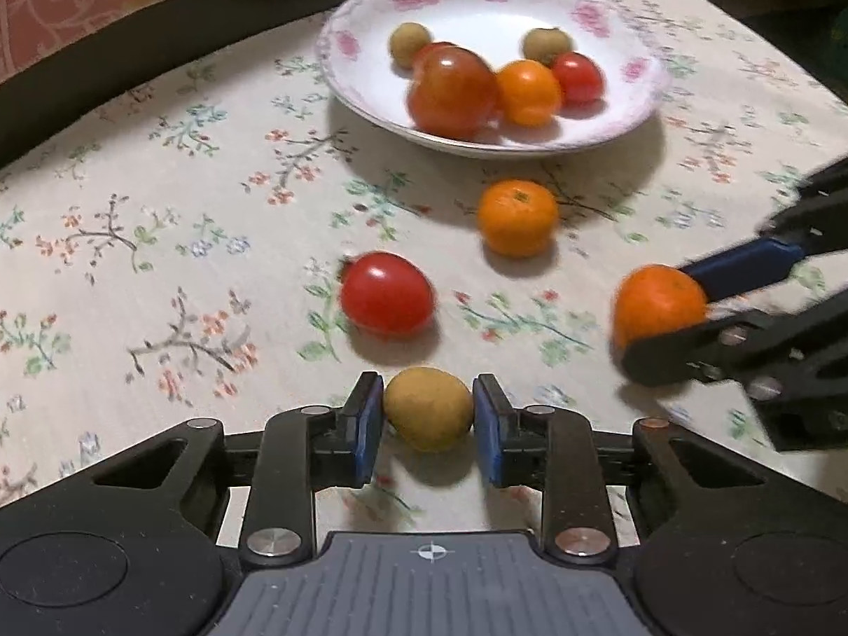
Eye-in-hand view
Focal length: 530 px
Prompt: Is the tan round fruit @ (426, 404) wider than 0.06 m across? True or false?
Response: false

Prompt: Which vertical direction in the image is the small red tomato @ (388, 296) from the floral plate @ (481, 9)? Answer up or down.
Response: down

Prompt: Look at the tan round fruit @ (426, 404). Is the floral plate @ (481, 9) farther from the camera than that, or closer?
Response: farther

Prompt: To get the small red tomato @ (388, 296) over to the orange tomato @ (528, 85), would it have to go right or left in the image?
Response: right

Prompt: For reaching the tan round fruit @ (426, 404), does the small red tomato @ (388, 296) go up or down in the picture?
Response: down

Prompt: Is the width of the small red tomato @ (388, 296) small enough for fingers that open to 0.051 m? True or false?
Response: true

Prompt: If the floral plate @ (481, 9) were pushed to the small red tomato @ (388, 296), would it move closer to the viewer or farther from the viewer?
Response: closer

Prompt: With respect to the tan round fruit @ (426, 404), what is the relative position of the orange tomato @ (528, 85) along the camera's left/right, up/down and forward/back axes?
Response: 0.046 m to the right, 0.124 m up, 0.085 m forward

